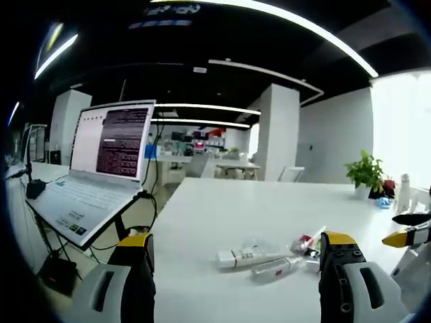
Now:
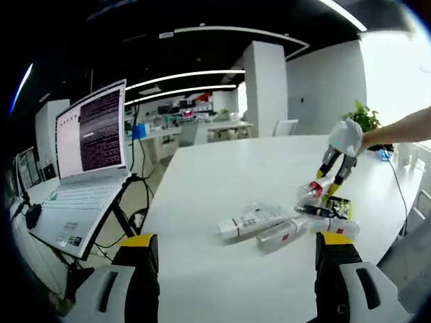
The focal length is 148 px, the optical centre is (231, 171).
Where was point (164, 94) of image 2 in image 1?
[180, 121]
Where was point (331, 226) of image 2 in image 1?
hidden
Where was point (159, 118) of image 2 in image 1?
[171, 143]
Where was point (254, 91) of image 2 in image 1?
[266, 134]
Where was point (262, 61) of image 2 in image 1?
[277, 105]
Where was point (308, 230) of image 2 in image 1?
[301, 269]
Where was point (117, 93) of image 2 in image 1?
[145, 111]
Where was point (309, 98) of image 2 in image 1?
[317, 147]
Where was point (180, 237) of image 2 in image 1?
[178, 258]
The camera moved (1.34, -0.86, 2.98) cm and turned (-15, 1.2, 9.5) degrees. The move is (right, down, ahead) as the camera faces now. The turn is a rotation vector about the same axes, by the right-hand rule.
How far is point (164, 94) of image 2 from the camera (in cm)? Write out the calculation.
Same point in image 1: (180, 121)
Lens distortion: too large to triangulate
Depth ≈ 459.8 cm
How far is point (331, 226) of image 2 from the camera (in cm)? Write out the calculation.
Same point in image 1: hidden, so can't triangulate
Depth ≈ 24.1 cm
